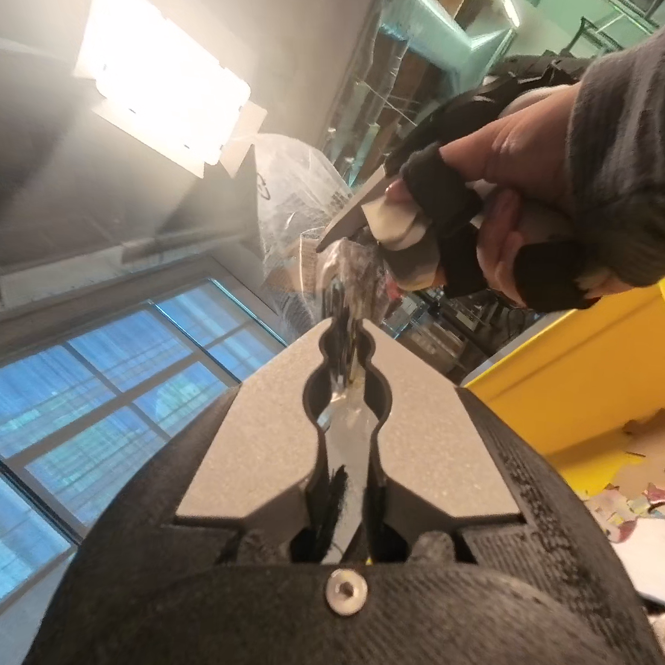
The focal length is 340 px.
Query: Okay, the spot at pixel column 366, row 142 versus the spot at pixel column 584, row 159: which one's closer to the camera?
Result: spot at pixel column 584, row 159
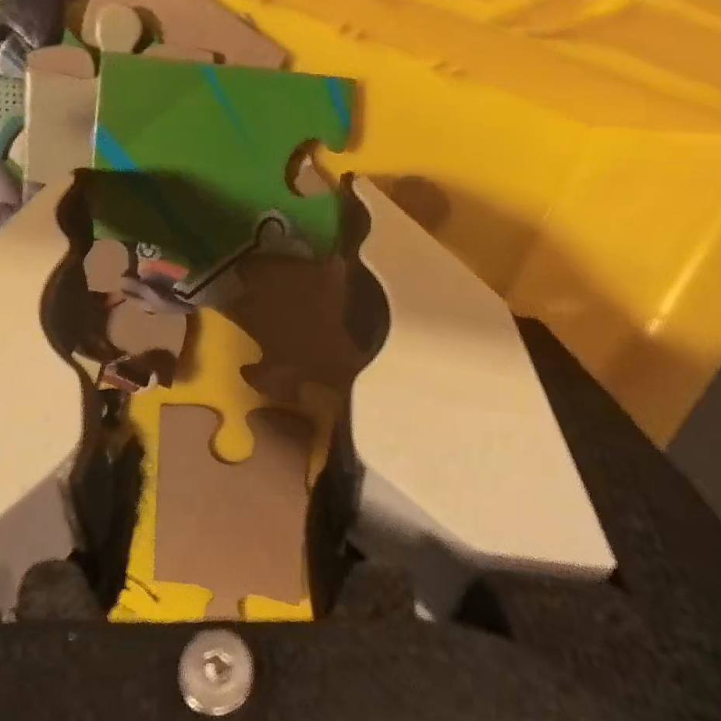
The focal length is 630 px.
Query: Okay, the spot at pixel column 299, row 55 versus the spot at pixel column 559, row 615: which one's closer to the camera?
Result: spot at pixel column 559, row 615
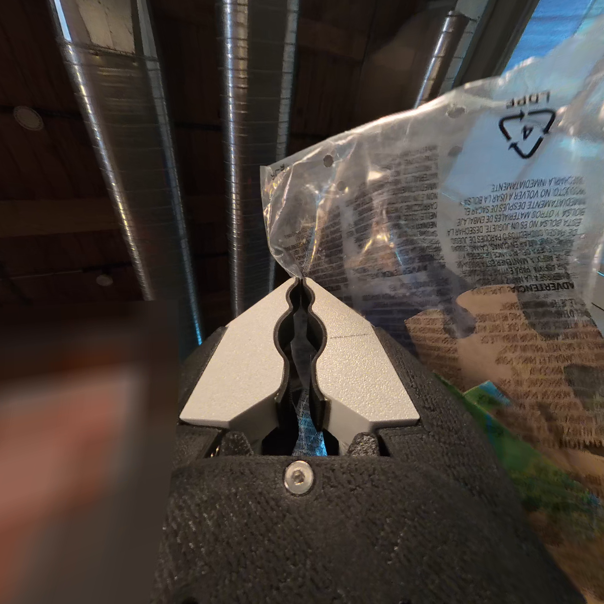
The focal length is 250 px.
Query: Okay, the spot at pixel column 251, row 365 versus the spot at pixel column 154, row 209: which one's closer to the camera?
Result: spot at pixel column 251, row 365
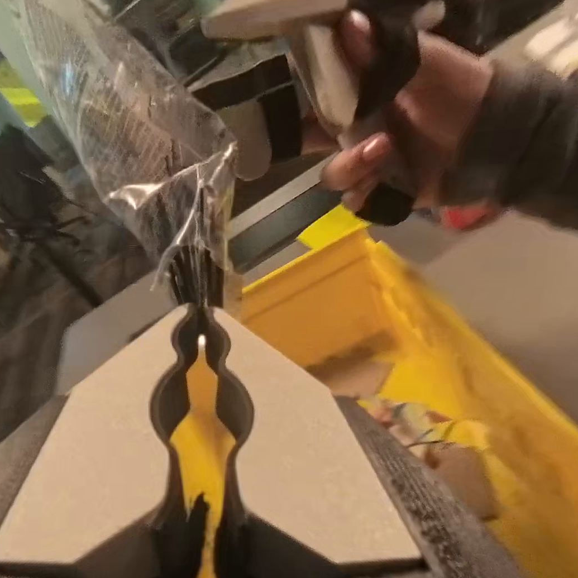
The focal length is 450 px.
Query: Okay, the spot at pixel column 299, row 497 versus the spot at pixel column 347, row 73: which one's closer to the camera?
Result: spot at pixel column 299, row 497
